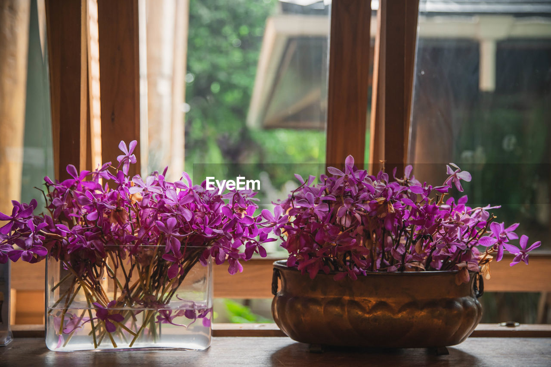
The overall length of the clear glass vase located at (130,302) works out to 22 centimetres.
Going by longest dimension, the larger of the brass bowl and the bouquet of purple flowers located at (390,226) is the bouquet of purple flowers.
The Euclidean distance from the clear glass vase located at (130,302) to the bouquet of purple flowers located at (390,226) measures 36 centimetres.
